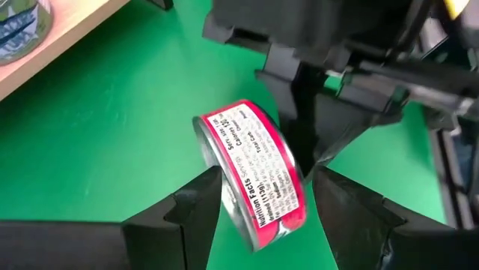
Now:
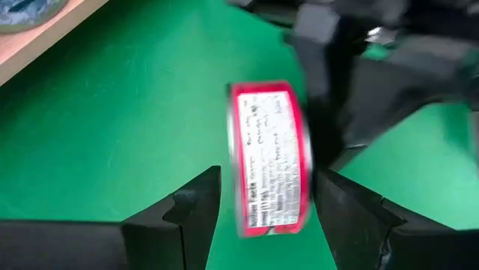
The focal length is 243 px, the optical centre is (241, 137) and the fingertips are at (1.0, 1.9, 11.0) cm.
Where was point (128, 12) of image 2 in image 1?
[108, 43]
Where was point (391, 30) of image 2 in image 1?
[341, 72]
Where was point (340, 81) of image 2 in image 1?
[304, 109]
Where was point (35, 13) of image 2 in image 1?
[13, 49]
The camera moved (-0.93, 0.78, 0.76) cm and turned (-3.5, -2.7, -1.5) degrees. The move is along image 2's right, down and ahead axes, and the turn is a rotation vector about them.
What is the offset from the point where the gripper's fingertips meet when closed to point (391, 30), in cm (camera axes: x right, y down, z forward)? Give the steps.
Same point in image 1: (341, 72)
Lens distortion: small
With the camera's turn undone = (341, 72) rotated by (3.5, 2.7, 1.5) degrees = (359, 57)
Parallax in x = 359 − 391 = -32 px
Pixels from centre = 359 − 241 = 118 px
Depth = (focal length × move right − pixels from centre × move ahead) ÷ parallax = (243 × (-0.93) − 118 × 0.76) ÷ (-32) = (-225.99 − 89.68) ÷ (-32) = -315.67 ÷ (-32) = 9.9 cm
Right of the camera = (x − centre x) × depth ÷ focal length = (391 − 241) × 9.9 ÷ 243 = 6.1 cm
Down from the camera = (y − centre y) × depth ÷ focal length = (30 − 137) × 9.9 ÷ 243 = -4.4 cm
Offset = (right, down, depth) − fingertips = (6.1, -4.4, 9.9) − (1.0, 1.9, 11.0) = (5.1, -6.3, -1.1) cm
Would the fingertips close on that exact spot? no
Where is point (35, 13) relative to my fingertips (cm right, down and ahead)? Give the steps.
Same point in image 1: (13, 49)
Lens distortion: small
With the camera's turn undone = (13, 49) rotated by (3.5, 2.7, 1.5) degrees = (31, 30)
Parallax in y = 30 − 13 = 17 px
Pixels from centre = 30 − 137 = -107 px
Depth = (focal length × move down − pixels from centre × move ahead) ÷ parallax = (243 × 0.78 − (-107) × 0.76) ÷ 17 = (189.54 − (-81.32)) ÷ 17 = 270.86 ÷ 17 = 15.9 cm
Right of the camera = (x − centre x) × depth ÷ focal length = (35 − 241) × 15.9 ÷ 243 = -13.5 cm
Down from the camera = (y − centre y) × depth ÷ focal length = (13 − 137) × 15.9 ÷ 243 = -8.1 cm
Offset = (right, down, depth) − fingertips = (-13.5, -8.1, 15.9) − (1.0, 1.9, 11.0) = (-14.5, -10.0, 4.9) cm
Would the fingertips close on that exact spot? no
